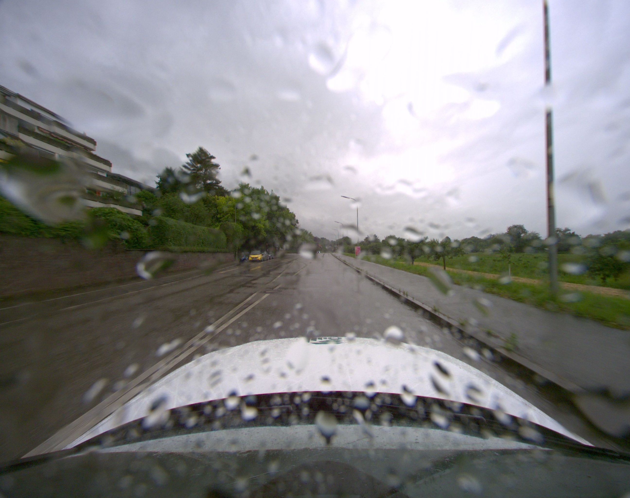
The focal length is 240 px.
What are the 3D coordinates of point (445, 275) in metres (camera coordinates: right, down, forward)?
(5.28, 1.13, 9.84)

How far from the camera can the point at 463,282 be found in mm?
8148

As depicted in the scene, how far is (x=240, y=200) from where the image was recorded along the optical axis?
3637 centimetres

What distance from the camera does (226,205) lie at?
115ft

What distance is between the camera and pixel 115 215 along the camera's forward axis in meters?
15.1

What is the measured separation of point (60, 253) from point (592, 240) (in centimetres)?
2805

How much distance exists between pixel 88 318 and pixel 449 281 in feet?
35.3

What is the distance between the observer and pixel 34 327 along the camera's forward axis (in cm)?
485

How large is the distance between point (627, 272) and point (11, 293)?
82.4ft

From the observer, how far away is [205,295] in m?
8.09

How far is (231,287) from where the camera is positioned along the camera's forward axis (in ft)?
31.5

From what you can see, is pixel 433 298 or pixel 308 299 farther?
pixel 308 299

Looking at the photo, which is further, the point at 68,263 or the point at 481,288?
the point at 68,263

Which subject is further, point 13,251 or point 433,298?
point 13,251

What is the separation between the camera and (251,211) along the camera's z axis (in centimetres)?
3636

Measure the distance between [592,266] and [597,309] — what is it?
49.4 ft

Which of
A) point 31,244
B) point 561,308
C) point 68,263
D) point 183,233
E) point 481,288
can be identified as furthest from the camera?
point 183,233

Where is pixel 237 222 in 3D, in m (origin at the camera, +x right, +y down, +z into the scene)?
(-12.62, -3.79, 36.43)

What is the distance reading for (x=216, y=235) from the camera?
24332 millimetres

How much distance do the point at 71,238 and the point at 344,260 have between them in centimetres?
2178

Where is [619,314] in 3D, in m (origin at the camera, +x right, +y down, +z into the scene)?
(5.08, 1.12, 3.99)

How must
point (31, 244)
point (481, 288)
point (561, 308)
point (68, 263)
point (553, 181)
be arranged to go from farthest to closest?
1. point (68, 263)
2. point (31, 244)
3. point (481, 288)
4. point (553, 181)
5. point (561, 308)

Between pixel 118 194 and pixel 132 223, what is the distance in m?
15.0
